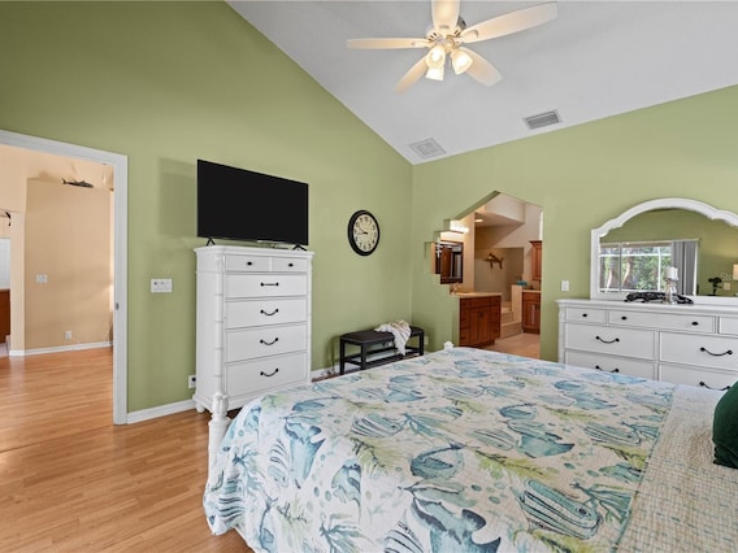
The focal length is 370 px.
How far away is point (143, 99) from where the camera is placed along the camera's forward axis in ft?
9.47

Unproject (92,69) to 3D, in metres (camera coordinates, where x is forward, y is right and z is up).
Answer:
(2.64, -2.06, 1.54)

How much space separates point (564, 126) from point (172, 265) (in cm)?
415

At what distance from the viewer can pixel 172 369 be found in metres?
3.07

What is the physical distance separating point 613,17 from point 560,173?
5.06 ft

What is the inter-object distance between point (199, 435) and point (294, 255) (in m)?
1.62

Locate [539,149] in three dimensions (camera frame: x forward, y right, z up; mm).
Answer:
(4238, 1898, 1418)

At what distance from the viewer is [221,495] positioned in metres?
1.54

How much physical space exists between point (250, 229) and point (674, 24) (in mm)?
3626

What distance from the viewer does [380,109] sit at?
436 centimetres

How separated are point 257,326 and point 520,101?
11.0ft

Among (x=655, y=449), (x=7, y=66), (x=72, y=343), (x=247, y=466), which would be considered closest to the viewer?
(x=655, y=449)

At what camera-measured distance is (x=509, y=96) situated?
3.75 m

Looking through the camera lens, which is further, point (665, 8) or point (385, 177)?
point (385, 177)

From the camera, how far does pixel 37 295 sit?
5063mm

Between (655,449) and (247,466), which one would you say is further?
(247,466)

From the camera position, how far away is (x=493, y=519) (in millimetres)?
840

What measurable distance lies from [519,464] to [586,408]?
65 centimetres

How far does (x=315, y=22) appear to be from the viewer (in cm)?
337

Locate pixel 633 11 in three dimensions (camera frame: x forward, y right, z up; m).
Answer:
(2.76, 1.89, 1.91)

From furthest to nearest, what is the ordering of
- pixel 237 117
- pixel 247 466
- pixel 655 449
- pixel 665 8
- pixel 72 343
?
pixel 72 343 → pixel 237 117 → pixel 665 8 → pixel 247 466 → pixel 655 449

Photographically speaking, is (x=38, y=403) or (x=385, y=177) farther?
(x=385, y=177)

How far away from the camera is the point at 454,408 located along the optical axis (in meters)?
1.51
